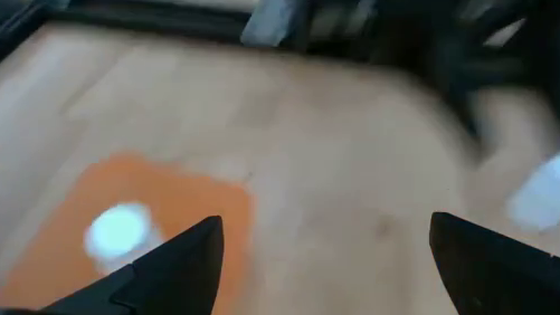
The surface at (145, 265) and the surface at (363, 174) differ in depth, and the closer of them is the surface at (145, 265).
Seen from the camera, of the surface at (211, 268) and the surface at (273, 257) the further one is the surface at (273, 257).
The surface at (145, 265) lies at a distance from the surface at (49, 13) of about 54.6cm.
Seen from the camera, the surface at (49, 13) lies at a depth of 49.0cm.
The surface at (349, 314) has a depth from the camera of 26.7cm.
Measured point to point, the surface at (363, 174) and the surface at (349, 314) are 13.2cm apart.
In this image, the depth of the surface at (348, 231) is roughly 30.9cm.
